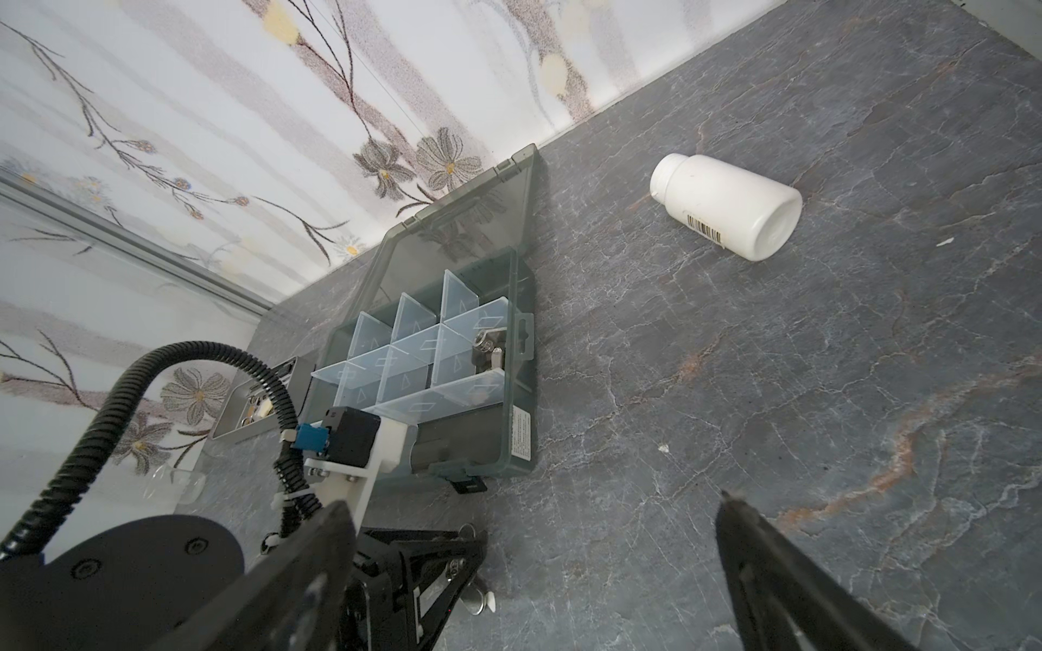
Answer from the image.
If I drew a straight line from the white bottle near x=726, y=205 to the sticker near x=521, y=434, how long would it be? Looks like 0.214 meters.
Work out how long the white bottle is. It's about 0.110 meters long.
